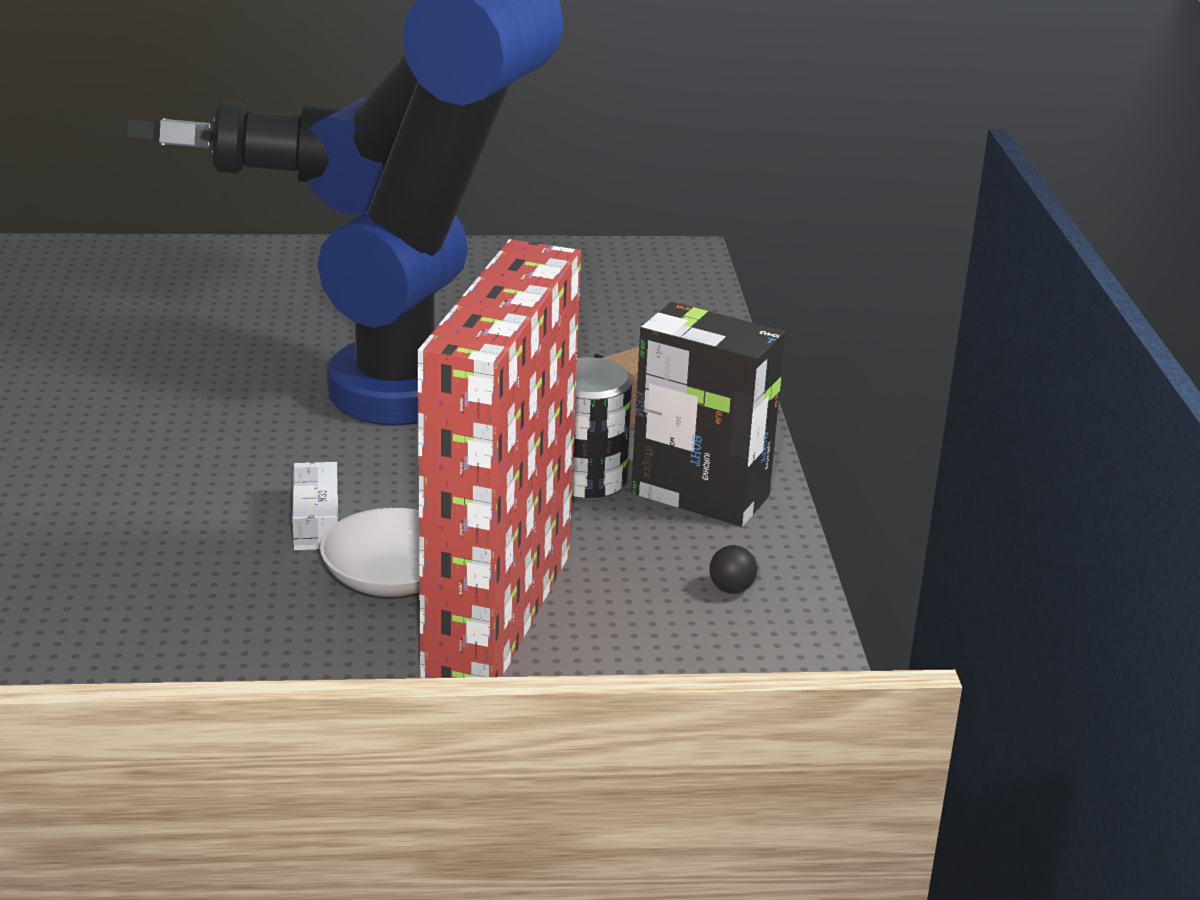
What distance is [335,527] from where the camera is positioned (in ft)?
5.285

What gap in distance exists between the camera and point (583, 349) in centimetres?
198.2

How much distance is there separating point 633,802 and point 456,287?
89.8 centimetres

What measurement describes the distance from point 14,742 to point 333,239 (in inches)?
25.54

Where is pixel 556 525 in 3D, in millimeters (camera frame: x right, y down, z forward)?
(-36, 62, 1579)

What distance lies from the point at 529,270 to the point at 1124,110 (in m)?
4.256

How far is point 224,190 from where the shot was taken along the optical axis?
4607 mm

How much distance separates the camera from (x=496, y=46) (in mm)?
1594

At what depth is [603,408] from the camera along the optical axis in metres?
1.674

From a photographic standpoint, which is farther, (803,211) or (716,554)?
(803,211)

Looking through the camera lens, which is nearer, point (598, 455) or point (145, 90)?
point (598, 455)

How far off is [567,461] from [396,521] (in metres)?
0.167

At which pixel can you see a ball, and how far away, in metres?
(733, 569), 1.580 metres

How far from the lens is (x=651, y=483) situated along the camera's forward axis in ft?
5.644

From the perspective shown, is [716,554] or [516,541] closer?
[516,541]

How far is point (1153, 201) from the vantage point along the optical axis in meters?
4.784

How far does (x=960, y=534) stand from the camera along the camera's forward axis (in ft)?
7.701

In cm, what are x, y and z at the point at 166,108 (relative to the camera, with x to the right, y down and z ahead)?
(-113.8, -89.6, 507.3)
